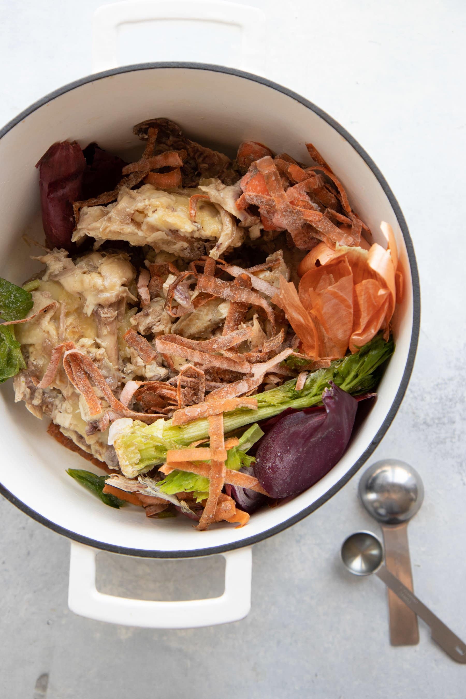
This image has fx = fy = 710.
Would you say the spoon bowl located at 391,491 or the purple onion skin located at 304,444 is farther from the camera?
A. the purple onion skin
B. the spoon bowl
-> B
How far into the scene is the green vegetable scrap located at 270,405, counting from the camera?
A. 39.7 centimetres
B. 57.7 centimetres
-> A
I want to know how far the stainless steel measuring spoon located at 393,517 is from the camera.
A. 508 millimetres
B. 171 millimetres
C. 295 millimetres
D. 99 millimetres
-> A
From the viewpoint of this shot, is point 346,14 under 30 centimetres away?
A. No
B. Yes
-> A
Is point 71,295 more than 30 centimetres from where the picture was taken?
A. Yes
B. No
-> A
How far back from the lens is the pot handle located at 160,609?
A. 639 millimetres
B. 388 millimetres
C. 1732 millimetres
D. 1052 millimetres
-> B
